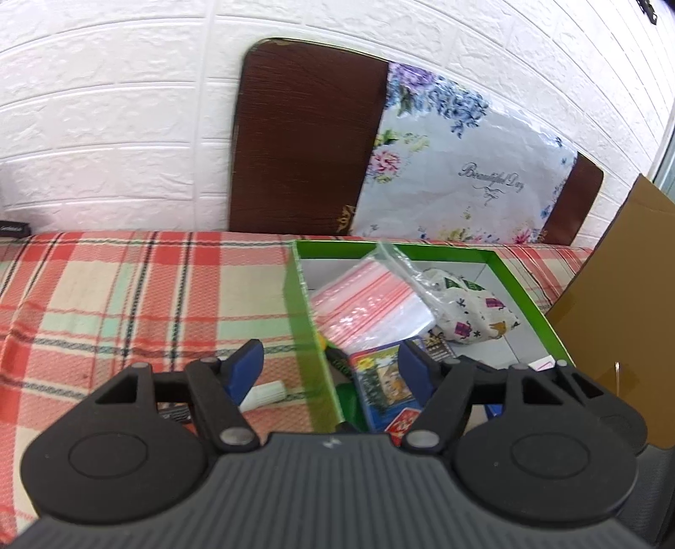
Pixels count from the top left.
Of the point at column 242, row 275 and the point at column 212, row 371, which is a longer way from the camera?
The point at column 242, row 275.
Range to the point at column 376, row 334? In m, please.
0.265m.
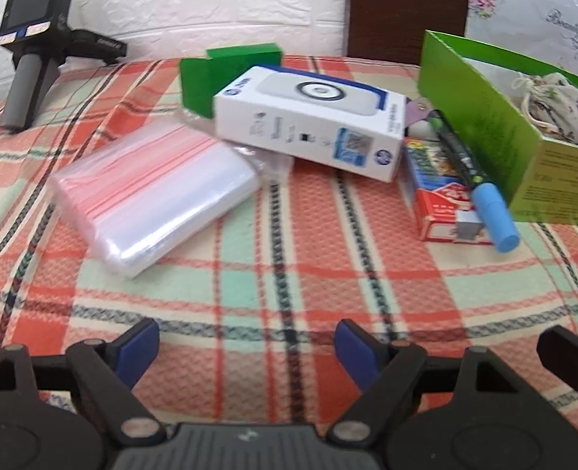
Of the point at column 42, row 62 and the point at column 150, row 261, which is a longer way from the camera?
The point at column 42, row 62.
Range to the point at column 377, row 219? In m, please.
0.215m.
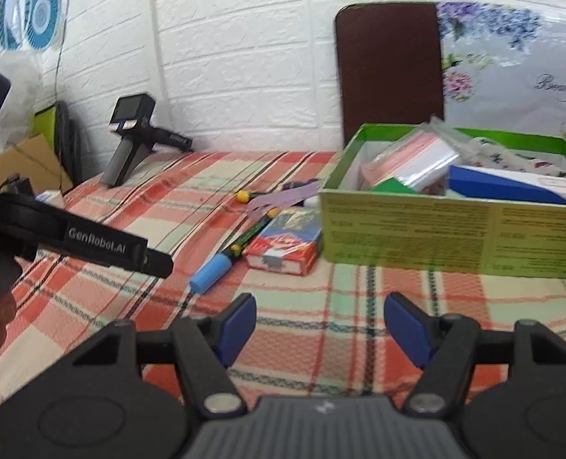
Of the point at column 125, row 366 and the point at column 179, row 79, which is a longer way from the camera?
The point at column 179, row 79.
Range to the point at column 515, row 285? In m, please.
0.227m.
